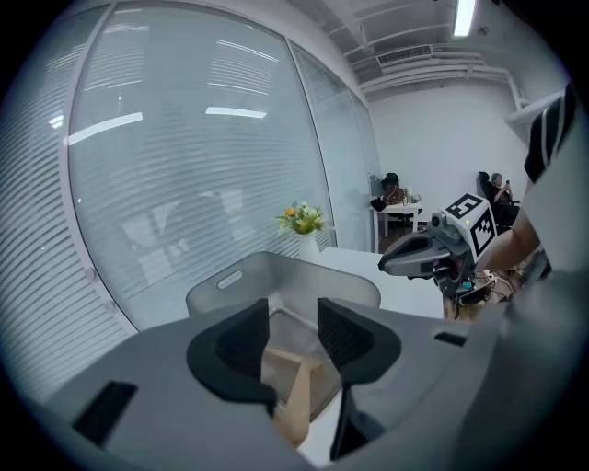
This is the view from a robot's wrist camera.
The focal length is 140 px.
Based on this photo, what's the distance between the point at (231, 234) and the point at (269, 113)?
A. 36.1 cm
B. 23.0 cm
C. 56.8 cm
D. 89.3 cm
C
Estimate depth: the point at (391, 249).
A. 11.6 cm
B. 20.4 cm
C. 6.6 cm
B
Distance of the point at (284, 148) relative to the point at (391, 249)?
A. 62.5 cm
B. 36.4 cm
C. 107.4 cm
D. 21.2 cm
A
What is the distance between the camera and the point at (284, 148)?
A. 60.5 cm
B. 110.5 cm
A
